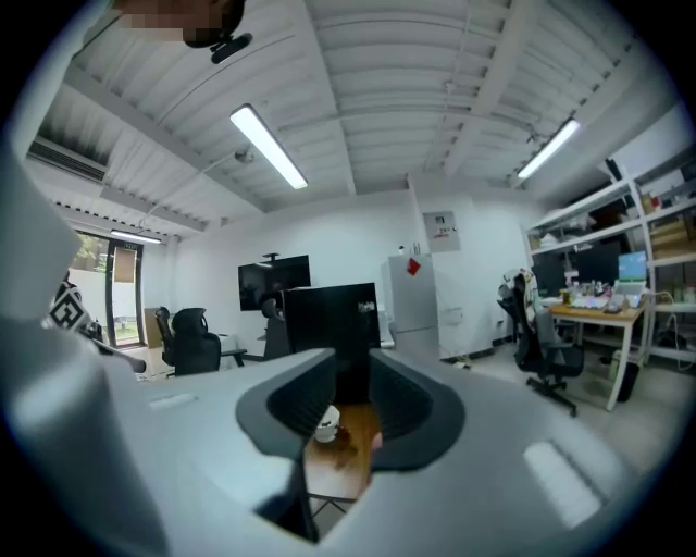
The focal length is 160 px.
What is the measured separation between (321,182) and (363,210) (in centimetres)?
78.8

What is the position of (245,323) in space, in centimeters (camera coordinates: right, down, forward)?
(-181.2, 89.8, 246.9)

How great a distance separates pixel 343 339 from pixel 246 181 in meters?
2.673

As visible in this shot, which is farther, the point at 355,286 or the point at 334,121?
the point at 334,121

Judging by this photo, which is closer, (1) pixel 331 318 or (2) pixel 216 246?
(1) pixel 331 318

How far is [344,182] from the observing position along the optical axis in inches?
92.12

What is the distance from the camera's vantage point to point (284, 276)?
2105 mm

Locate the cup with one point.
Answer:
(323, 423)

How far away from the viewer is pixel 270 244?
2590 mm

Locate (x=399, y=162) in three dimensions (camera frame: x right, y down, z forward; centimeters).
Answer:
(71.2, -157.3, 204.7)

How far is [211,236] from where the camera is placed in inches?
113.37

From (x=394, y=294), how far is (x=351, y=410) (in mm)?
1290

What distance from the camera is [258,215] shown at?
2731 mm

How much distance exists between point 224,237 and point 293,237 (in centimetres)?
164.8

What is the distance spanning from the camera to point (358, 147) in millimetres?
1749

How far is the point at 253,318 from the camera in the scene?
245.8cm

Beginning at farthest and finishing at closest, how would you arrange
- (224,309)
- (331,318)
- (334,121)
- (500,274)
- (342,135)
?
(224,309) → (500,274) → (342,135) → (334,121) → (331,318)

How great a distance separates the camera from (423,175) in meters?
2.183
